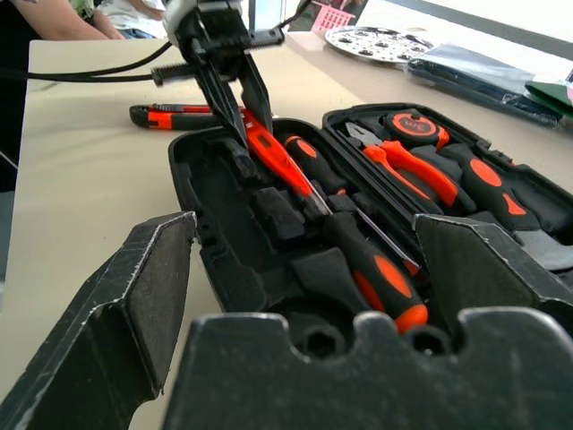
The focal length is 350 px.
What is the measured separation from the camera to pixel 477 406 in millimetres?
40

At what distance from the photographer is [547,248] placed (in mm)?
242

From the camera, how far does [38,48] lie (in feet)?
1.640

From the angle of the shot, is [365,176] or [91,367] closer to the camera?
[91,367]

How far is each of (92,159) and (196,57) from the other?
134 millimetres

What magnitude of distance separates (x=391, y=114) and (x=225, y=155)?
187 mm

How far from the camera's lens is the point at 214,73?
0.277 m

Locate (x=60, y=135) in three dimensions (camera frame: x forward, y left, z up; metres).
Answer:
(0.340, 0.216, 0.075)

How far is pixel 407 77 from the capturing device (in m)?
0.560

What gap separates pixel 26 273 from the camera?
218 mm

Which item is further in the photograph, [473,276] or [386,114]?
[386,114]

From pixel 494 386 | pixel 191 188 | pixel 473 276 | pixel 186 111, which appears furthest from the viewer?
pixel 186 111

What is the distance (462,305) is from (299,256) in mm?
165

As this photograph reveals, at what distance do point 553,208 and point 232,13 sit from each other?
298 millimetres

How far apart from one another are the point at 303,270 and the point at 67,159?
24.3 centimetres

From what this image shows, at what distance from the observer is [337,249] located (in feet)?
0.739

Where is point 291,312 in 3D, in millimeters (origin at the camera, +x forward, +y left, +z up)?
(197, -5, -55)

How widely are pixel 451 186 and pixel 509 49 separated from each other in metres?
0.709

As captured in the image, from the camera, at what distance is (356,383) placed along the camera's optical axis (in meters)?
0.042

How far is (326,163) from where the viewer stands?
0.297m

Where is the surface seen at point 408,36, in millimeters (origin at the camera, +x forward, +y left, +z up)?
(698, -248, 349)

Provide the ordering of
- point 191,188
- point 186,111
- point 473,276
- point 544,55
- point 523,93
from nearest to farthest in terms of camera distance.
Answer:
point 473,276 < point 191,188 < point 186,111 < point 523,93 < point 544,55

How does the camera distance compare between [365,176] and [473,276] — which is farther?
[365,176]
